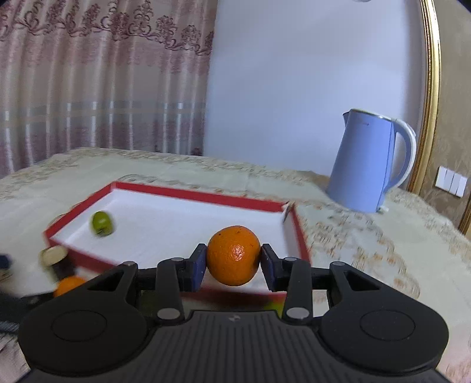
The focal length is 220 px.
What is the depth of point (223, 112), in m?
1.292
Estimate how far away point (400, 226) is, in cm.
39.8
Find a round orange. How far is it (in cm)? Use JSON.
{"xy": [233, 255], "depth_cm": 12.1}
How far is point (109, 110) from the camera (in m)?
0.908
